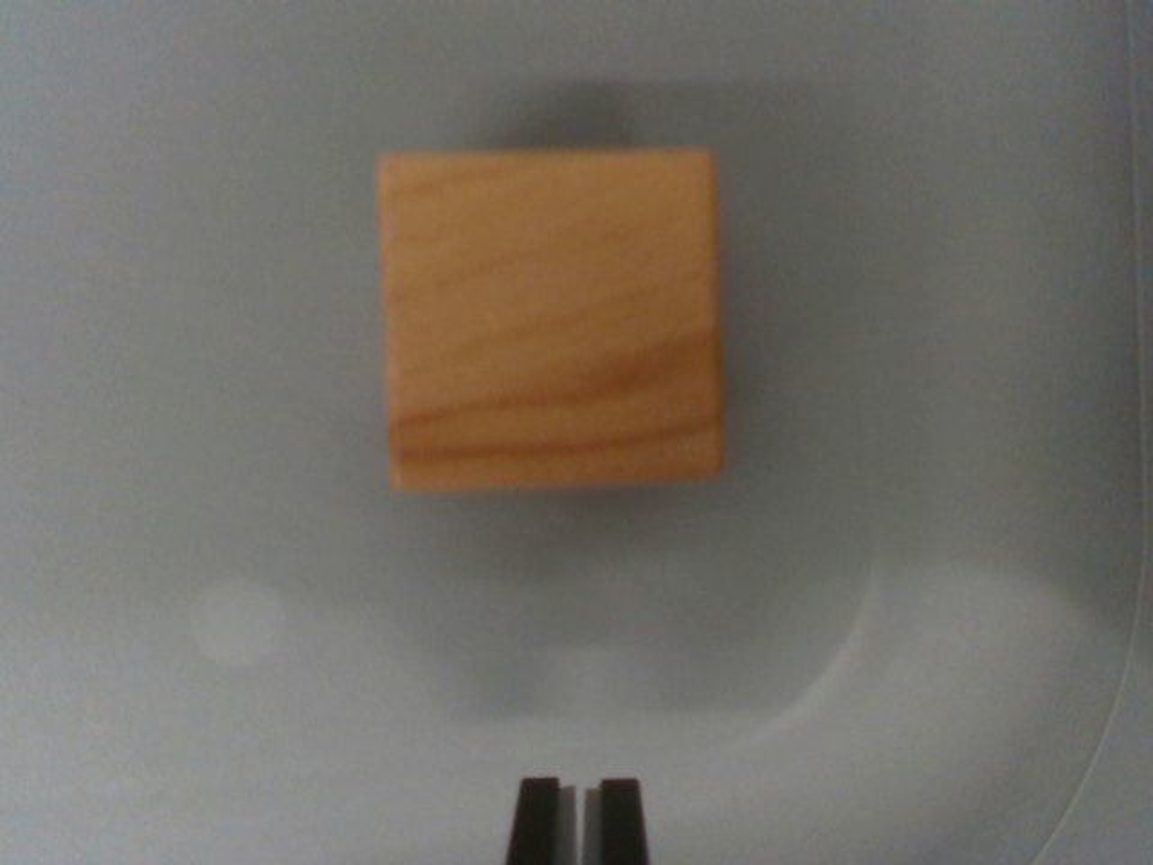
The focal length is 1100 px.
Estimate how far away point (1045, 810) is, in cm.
20.1
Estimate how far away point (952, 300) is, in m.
0.192
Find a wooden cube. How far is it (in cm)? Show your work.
Pixel: (553, 316)
Endpoints: (546, 152), (556, 485)
Size in the image = √((556 - 546)² + (485 - 152)²) = 333 px
Physical size ≈ 4.3 cm
Depth = focal length · physical size / size in the image = 1100 · 4.3 / 333 = 14.2 cm
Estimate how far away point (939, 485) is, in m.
0.194
